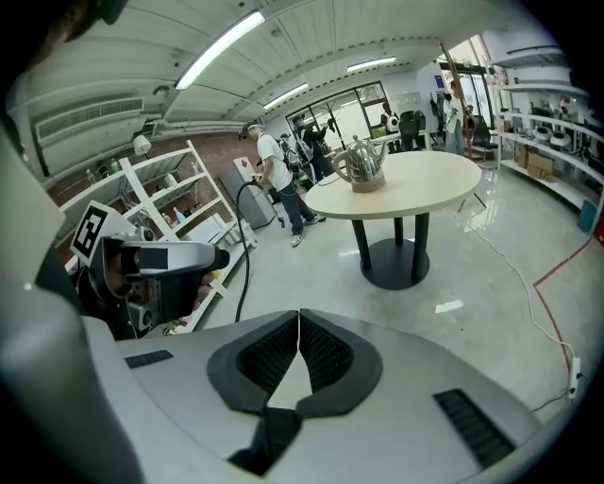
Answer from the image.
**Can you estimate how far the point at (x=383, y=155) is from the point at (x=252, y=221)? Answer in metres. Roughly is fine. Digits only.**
3.0

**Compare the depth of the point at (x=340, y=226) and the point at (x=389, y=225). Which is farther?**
point at (x=340, y=226)

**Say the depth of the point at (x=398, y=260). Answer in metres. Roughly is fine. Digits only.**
1.0

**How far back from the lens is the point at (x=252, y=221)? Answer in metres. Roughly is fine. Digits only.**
3.2

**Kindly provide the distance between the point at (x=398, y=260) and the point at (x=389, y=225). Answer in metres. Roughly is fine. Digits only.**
0.6

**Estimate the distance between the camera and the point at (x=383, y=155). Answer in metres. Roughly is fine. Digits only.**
0.5

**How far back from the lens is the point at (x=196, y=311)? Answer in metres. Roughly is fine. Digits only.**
1.3

